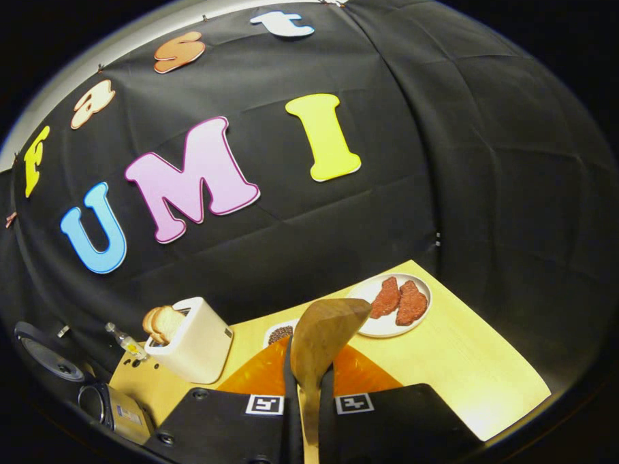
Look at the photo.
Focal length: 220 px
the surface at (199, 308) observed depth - 0.440 m
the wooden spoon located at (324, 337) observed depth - 0.088 m
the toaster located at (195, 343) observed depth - 0.365 m
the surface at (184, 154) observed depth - 0.511 m
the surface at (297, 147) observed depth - 0.585 m
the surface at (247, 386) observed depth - 0.071 m
